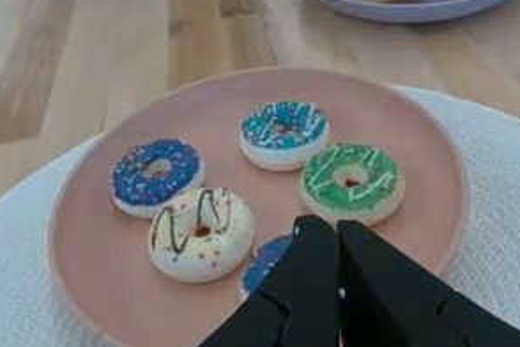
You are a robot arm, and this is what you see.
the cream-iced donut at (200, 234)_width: 4.9 cm
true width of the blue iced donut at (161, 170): 4.9 cm
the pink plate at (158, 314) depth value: 24.5 cm
